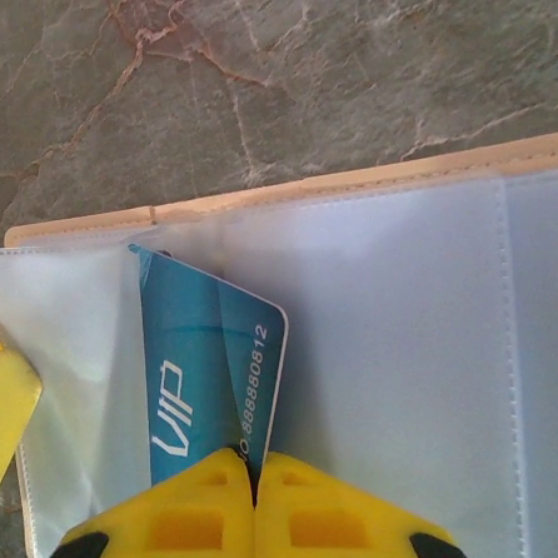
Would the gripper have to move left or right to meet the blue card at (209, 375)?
Left, no doubt.

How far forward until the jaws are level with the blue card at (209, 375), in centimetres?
About 1.4 centimetres.

